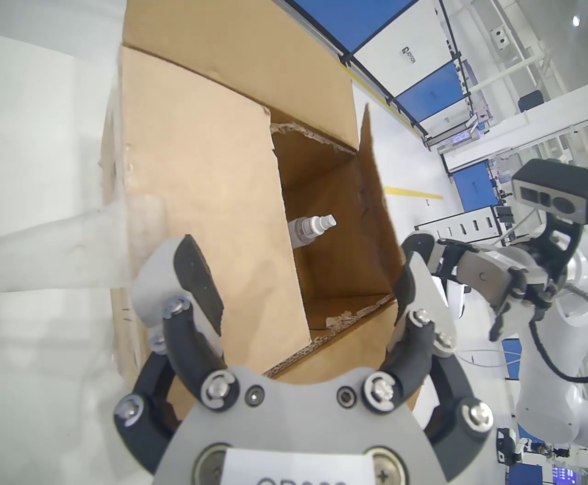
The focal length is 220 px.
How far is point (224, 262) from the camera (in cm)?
15.1
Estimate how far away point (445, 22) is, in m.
2.161
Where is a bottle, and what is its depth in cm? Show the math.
Location: (312, 227)
Edges: (308, 217), (315, 238)
Size in pixels = √((315 - 308)² + (238 - 217)²) = 22 px
Physical size ≈ 2.9 cm
Depth = focal length · physical size / size in pixels = 220 · 2.9 / 22 = 29.0 cm
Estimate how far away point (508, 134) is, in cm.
418.6
